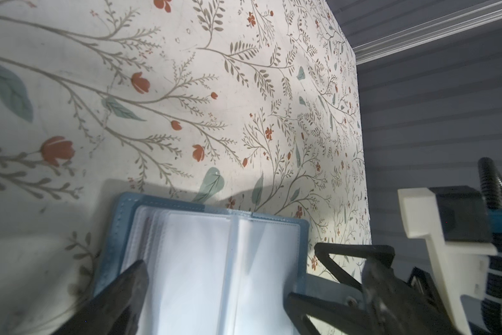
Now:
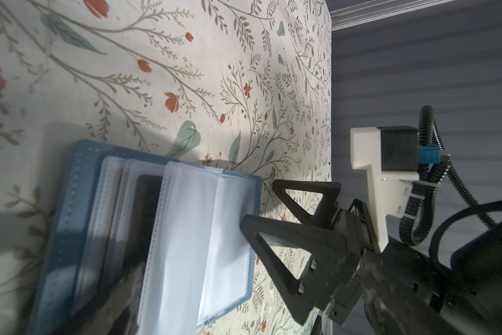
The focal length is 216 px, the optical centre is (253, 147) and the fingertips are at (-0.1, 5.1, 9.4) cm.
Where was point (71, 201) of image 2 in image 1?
[112, 244]
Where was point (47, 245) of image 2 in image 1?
[92, 282]
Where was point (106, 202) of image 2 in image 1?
[136, 246]
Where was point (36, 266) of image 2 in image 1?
[84, 301]
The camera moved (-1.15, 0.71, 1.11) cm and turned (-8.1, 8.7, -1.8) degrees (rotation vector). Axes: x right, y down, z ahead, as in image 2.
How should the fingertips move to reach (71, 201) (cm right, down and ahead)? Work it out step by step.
In image 1: (112, 244)
Lens distortion: small, but non-square pixels can throw off triangulation
Depth ~ 8.7 cm
Right of the camera ~ -7.4 cm
Down from the camera ~ 2.0 cm
From the fingertips = (right, down, depth) - fingertips = (-7.4, 2.0, 8.7) - (-0.1, 5.1, 9.4) = (-7.3, -3.1, -0.7) cm
Between the fingers? no
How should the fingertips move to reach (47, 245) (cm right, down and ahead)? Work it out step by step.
In image 1: (92, 282)
Lens distortion: small
With the camera's turn undone = (92, 282) rotated by (8.1, -8.7, 1.8) degrees = (46, 252)
Disparity in y = 252 - 245 = 7 px, too small to triangulate
Depth ~ 8.4 cm
Right of the camera ~ -8.0 cm
Down from the camera ~ 3.5 cm
From the fingertips = (right, down, depth) - fingertips = (-8.0, 3.5, 8.4) - (-0.1, 5.1, 9.4) = (-7.9, -1.6, -1.0) cm
Between the fingers? no
